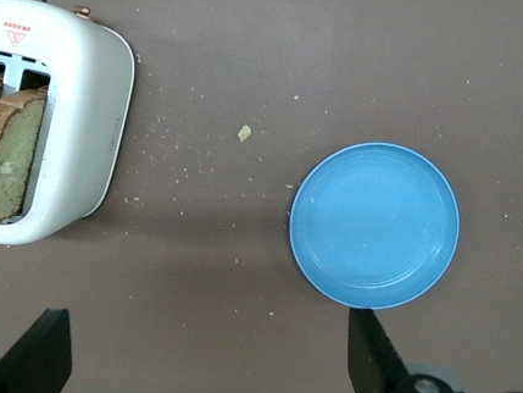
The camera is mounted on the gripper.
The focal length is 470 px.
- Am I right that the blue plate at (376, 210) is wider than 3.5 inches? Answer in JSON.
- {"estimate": true}
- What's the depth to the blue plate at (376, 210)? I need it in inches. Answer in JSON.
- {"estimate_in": 22.3}
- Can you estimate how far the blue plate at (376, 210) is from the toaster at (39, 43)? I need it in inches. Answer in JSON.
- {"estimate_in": 16.1}
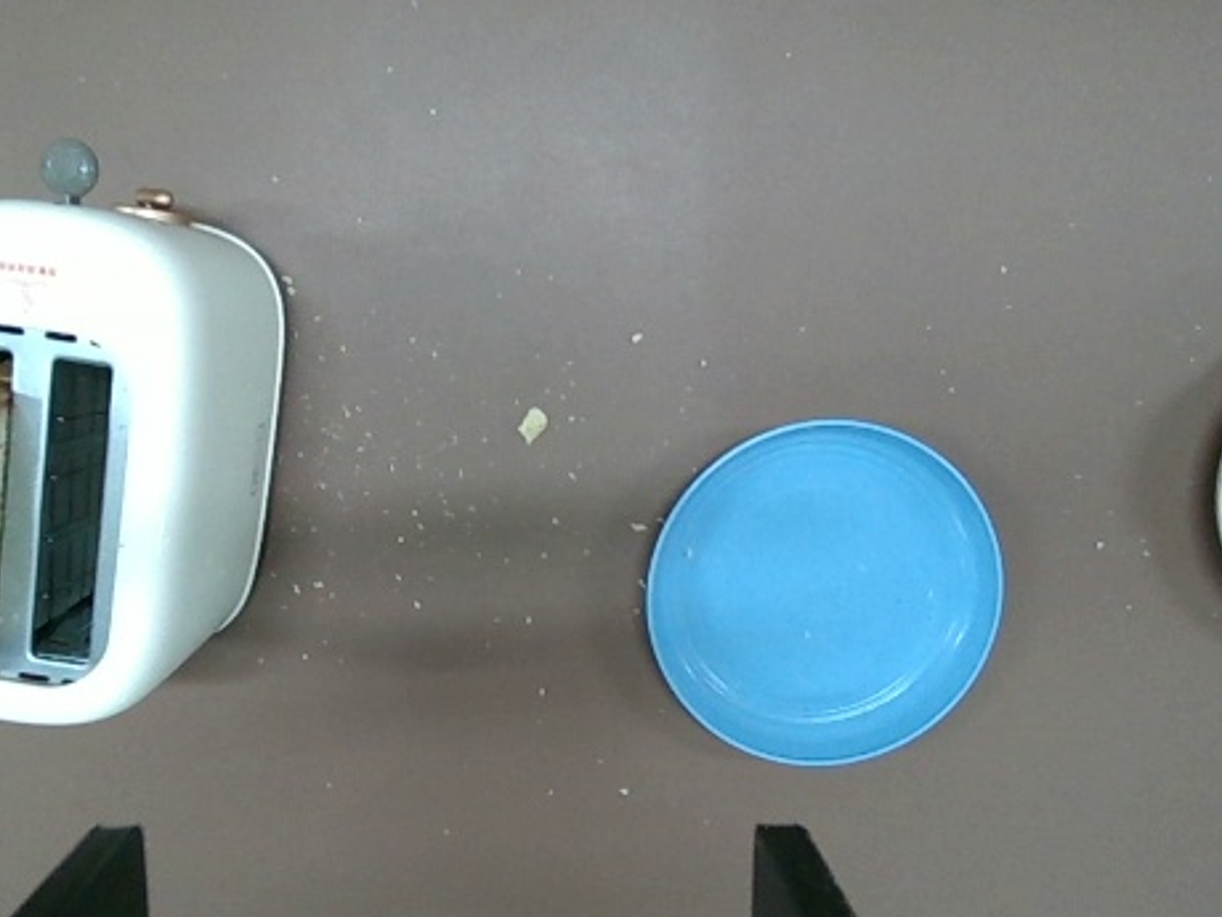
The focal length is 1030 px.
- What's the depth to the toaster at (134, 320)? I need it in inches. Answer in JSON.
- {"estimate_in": 16.3}
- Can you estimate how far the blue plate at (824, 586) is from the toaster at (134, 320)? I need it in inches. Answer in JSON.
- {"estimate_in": 15.5}
